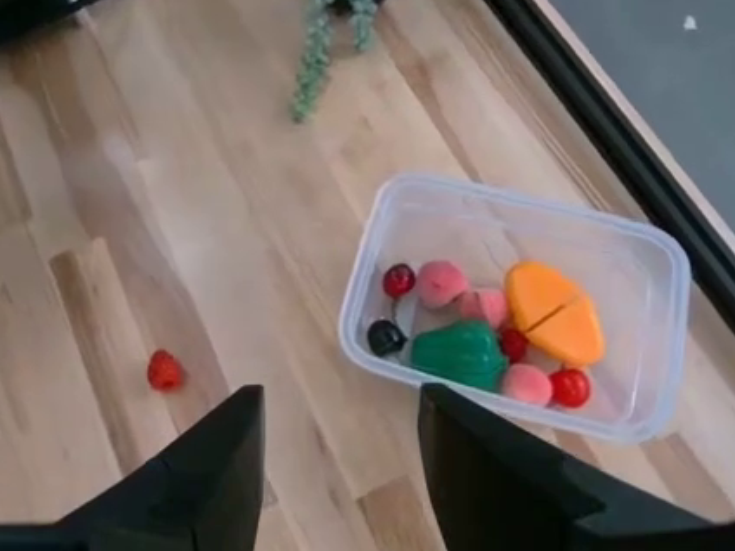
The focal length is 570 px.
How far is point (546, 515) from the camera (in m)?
0.062
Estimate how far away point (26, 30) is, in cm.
48.0
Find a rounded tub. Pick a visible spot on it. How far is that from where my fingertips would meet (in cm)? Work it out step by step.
Where the fingertips would meet: at (350, 408), depth ≈ 10.9 cm
Rounded tub: at (519, 309), depth ≈ 35.6 cm
Ahead = object depth - fingertip depth = 35.6 - 10.9 = 24.7 cm
Right of the fingertips ≈ 13.1 cm
Down from the fingertips ≈ -2.0 cm
Total distance = √(ahead² + right² + down²) = √(24.7² + 13.1² + (-2.0)²) = 28.0 cm
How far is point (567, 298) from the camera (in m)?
0.350
